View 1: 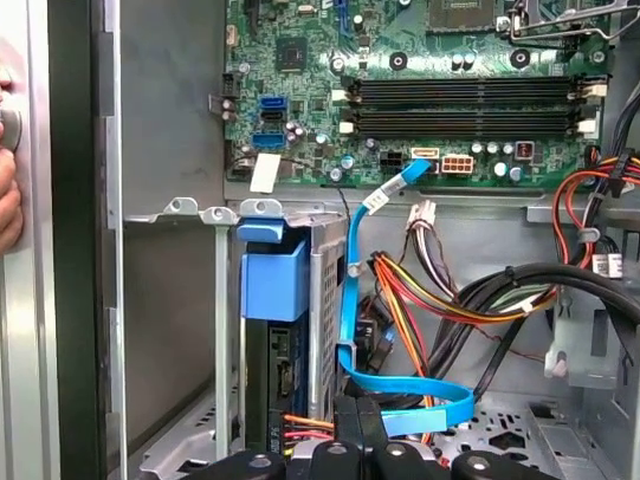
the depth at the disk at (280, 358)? That's 19 cm.
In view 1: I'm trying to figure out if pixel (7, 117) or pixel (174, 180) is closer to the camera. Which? Pixel (174, 180) is closer to the camera.
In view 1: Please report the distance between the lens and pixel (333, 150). Estimated at 32 cm.
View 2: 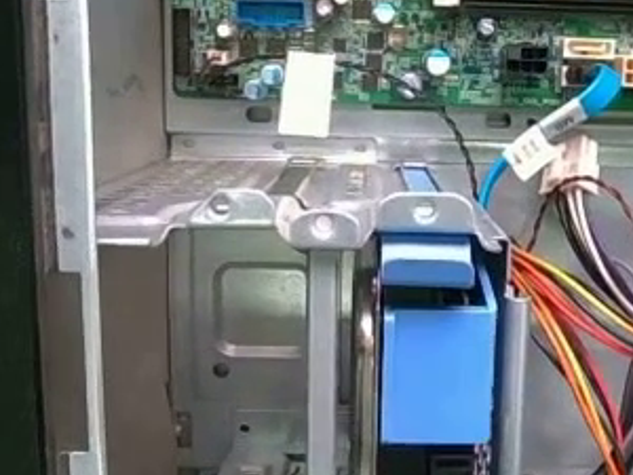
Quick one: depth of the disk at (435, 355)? It's about 15 cm away.
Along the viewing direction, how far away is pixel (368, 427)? Looks like 16 cm.
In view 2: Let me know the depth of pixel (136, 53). I'd estimate 26 cm.
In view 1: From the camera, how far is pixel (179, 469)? 21 cm from the camera.
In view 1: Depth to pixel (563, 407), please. Roughly 31 cm from the viewpoint.
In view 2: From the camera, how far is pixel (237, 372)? 32 cm, roughly.
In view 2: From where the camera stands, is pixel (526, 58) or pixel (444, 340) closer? Pixel (444, 340), I think.
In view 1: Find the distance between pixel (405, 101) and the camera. Somewhere near 30 cm.
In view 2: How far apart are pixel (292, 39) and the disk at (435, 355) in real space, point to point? Looks like 16 cm.
